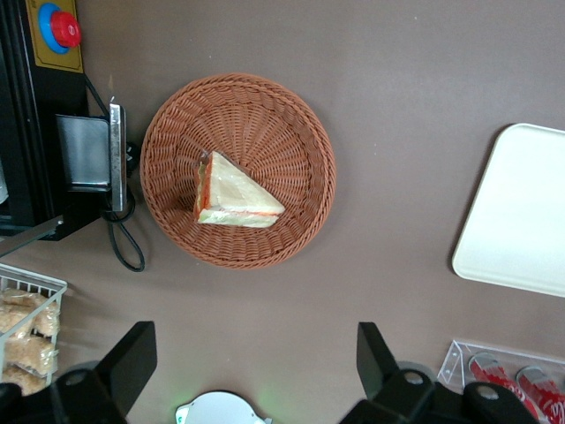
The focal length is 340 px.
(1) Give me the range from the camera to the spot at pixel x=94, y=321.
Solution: 66.2 centimetres.
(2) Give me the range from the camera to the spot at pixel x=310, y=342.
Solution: 65.7 centimetres.
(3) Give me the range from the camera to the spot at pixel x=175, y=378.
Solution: 69.6 centimetres.
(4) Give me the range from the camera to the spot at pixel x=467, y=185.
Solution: 55.0 centimetres.
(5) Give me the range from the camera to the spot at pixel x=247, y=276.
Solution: 61.8 centimetres.
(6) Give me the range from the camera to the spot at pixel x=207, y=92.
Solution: 47.7 centimetres.
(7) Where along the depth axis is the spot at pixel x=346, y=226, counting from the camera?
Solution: 58.1 centimetres.
